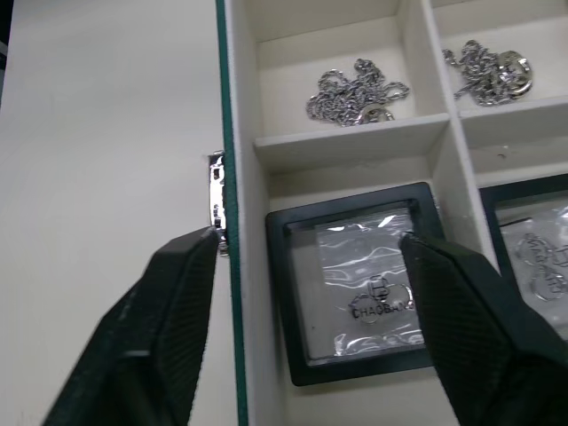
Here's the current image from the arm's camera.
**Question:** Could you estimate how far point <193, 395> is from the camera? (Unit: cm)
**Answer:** It's 7.5 centimeters away.

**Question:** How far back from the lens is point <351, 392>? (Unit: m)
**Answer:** The depth is 0.134 meters.

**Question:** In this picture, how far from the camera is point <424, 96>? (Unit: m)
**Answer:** The camera is 0.148 meters from point <424, 96>.

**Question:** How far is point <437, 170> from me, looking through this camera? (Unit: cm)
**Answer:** I'd say 14.2 centimeters.

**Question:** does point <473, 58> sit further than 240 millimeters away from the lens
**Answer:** no

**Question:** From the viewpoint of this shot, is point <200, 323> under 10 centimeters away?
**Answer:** yes

